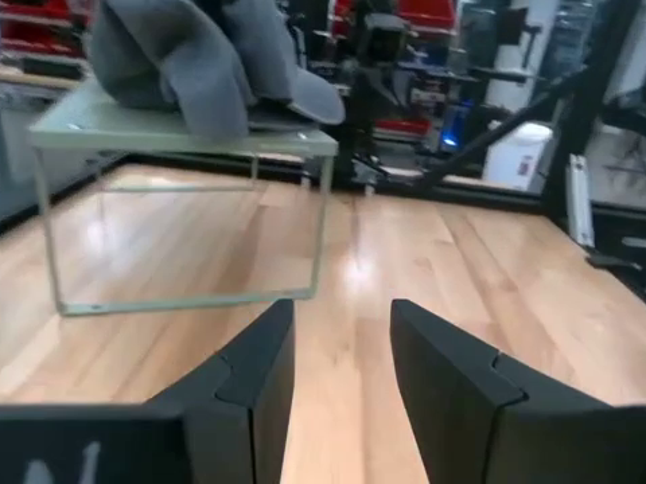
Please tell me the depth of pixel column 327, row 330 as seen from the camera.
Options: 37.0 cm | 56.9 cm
37.0 cm
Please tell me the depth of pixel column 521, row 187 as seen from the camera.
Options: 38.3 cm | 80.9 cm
80.9 cm
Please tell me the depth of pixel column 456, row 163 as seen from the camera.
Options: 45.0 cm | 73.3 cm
73.3 cm
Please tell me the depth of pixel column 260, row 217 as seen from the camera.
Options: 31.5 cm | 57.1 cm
57.1 cm
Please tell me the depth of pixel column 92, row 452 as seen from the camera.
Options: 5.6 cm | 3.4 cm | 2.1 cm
3.4 cm
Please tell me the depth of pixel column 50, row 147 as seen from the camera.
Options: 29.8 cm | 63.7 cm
29.8 cm
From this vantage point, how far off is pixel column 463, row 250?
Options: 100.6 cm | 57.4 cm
57.4 cm
